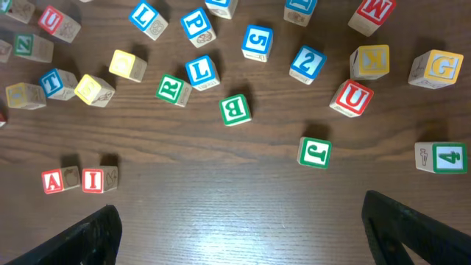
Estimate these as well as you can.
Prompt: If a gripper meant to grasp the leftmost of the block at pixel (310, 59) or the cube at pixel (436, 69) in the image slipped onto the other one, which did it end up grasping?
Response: the cube

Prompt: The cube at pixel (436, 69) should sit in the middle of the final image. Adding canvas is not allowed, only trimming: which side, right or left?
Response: left

